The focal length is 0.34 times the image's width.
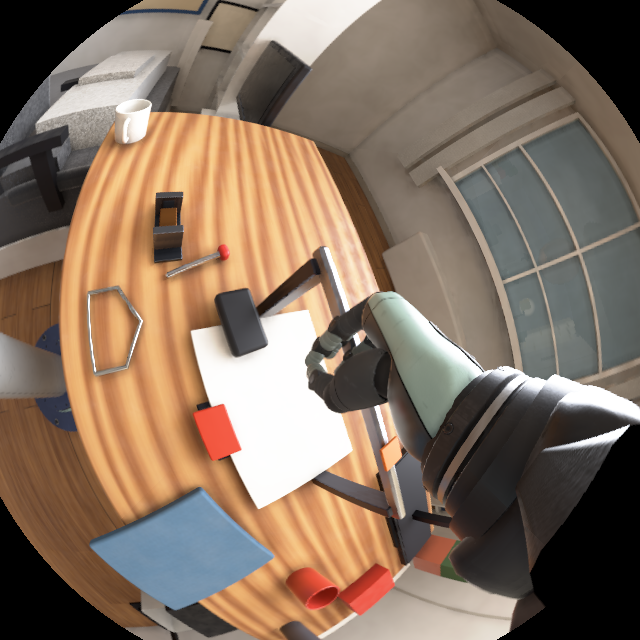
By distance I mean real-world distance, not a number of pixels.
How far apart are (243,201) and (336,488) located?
57.0cm

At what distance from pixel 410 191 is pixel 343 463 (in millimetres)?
2411

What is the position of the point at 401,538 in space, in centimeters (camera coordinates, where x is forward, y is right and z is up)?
(37.6, 23.4, -62.8)

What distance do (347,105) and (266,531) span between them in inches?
116.99

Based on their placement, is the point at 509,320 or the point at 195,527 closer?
the point at 195,527

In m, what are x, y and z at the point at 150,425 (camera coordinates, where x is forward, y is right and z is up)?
(0.218, -0.236, -0.147)

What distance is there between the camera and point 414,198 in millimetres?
1893

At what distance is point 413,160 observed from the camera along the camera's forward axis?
1.594m

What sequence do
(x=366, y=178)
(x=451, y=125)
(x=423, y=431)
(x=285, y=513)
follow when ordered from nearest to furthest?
(x=423, y=431)
(x=285, y=513)
(x=451, y=125)
(x=366, y=178)

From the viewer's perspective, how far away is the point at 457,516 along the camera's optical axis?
3.5cm

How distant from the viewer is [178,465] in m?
0.222

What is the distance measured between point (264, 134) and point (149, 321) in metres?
0.655

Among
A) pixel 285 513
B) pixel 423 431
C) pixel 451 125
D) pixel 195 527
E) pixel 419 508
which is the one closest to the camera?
pixel 423 431

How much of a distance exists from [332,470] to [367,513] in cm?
18.7

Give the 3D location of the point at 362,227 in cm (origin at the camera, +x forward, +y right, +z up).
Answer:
(203.1, 42.2, 91.9)

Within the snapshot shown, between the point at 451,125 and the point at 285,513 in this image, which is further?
the point at 451,125

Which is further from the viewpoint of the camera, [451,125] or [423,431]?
[451,125]

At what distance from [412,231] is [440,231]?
31.4 cm

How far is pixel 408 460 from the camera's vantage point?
459 mm

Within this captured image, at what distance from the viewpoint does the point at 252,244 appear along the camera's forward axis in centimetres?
39.7

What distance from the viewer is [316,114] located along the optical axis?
1609mm

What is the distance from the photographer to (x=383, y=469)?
0.665 ft

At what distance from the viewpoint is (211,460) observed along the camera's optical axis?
0.253m
